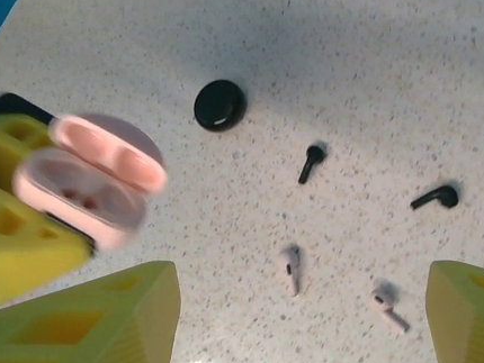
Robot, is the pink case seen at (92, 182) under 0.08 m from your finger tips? No
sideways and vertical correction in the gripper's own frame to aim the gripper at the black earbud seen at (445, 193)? 0.099 m right, 0.105 m down
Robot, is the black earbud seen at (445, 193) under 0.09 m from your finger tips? No
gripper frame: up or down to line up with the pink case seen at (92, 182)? Down
